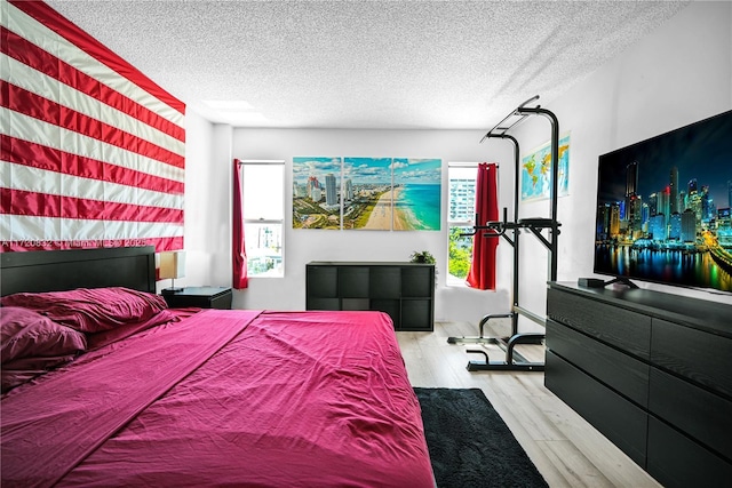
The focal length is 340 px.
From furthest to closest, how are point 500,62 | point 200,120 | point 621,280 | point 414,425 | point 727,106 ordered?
point 200,120
point 500,62
point 621,280
point 727,106
point 414,425

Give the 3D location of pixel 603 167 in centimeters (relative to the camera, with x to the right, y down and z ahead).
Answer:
(167, -54, 238)

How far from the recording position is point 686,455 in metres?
1.37

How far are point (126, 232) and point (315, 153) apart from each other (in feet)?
7.87

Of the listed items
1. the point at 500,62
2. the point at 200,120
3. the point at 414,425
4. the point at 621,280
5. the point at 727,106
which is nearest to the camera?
the point at 414,425

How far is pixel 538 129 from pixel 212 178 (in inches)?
156

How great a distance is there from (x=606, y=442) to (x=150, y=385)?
7.61 feet

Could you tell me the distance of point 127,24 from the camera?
89.1 inches

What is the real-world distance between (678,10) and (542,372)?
267 centimetres

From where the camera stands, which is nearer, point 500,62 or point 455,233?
point 500,62

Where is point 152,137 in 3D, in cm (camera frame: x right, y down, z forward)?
(-193, -96, 306)

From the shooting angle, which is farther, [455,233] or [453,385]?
[455,233]

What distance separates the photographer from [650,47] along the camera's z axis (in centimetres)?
230

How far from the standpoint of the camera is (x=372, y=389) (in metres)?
1.29

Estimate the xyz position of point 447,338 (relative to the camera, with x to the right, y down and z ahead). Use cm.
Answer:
(90, 105, 374)

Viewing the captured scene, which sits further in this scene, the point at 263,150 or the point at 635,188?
the point at 263,150

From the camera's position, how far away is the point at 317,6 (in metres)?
2.08

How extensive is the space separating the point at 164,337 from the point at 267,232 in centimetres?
280

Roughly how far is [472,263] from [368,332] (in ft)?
9.34

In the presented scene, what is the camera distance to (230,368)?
4.80 feet

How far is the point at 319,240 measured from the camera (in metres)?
4.50

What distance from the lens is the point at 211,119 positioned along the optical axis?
13.7 feet

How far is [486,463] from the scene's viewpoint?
66.6 inches
